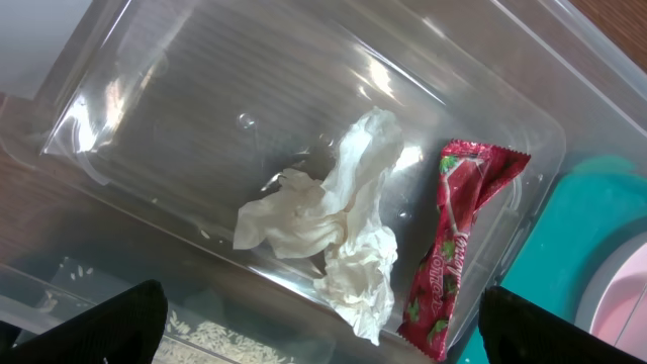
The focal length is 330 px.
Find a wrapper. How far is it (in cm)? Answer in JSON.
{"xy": [456, 243], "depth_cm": 19.5}
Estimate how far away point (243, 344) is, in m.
0.22
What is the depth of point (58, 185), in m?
0.19
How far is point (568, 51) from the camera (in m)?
0.24
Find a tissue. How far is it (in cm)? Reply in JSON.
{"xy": [339, 228], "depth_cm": 16.7}
